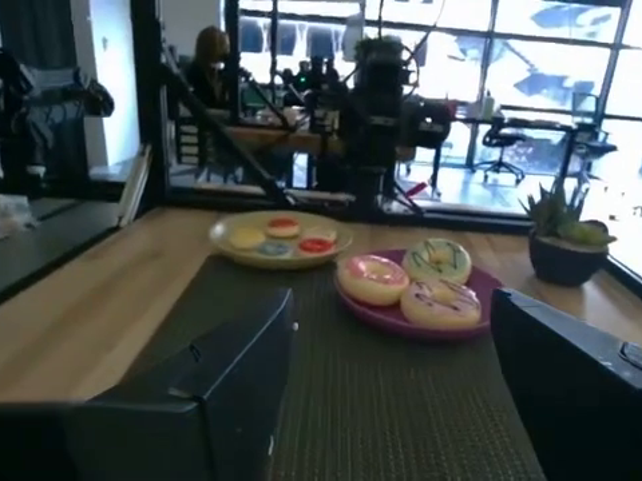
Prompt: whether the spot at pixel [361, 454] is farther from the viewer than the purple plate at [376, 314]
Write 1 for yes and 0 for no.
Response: 0

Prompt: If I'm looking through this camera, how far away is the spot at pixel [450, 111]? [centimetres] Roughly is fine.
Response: 59 centimetres.

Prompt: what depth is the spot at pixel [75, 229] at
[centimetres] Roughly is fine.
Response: 66 centimetres.

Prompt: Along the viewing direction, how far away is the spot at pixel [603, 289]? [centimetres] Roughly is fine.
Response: 55 centimetres.

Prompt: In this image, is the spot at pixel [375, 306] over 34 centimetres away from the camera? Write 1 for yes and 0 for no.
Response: 1

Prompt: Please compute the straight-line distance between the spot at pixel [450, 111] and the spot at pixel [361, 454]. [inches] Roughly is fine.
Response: 18 inches.

